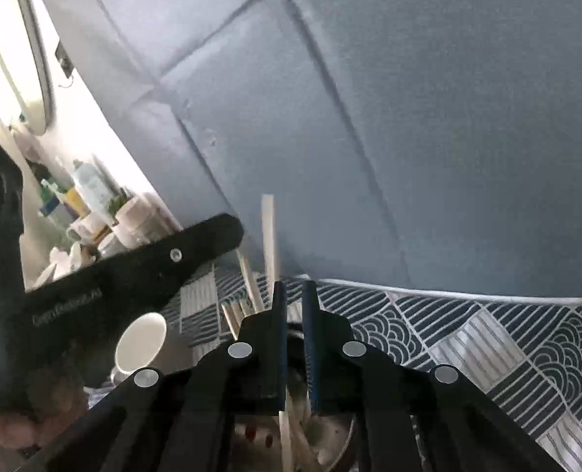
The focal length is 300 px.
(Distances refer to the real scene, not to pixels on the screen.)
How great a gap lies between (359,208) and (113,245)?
51.9 cm

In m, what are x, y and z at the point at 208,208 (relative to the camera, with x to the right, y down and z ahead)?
(-0.116, -0.038, 0.413)

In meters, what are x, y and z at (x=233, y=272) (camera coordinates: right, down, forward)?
(-0.095, 0.061, 0.490)

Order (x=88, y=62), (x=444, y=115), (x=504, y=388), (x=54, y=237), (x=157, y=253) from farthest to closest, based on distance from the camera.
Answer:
(x=54, y=237)
(x=88, y=62)
(x=504, y=388)
(x=444, y=115)
(x=157, y=253)

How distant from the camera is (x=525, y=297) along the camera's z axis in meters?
0.235

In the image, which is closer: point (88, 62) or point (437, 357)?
point (437, 357)

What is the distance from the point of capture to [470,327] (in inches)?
10.05

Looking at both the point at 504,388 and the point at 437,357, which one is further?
the point at 437,357

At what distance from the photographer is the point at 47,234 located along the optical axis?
76.2 centimetres

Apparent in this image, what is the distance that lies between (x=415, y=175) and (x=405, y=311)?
167 millimetres

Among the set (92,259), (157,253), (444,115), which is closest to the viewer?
(157,253)

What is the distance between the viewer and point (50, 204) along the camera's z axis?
67.1 centimetres

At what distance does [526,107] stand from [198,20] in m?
0.248

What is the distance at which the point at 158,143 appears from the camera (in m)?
0.358

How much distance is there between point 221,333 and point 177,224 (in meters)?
0.223

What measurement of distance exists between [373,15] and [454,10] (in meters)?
0.049

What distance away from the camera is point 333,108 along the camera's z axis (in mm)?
203

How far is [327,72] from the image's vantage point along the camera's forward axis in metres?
0.182

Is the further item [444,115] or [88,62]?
[88,62]

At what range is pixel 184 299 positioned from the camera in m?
0.498

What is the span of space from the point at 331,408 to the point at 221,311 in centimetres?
39.5

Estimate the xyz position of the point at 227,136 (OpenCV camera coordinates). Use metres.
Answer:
(-0.062, -0.098, 0.282)

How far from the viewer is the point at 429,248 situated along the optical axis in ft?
0.846
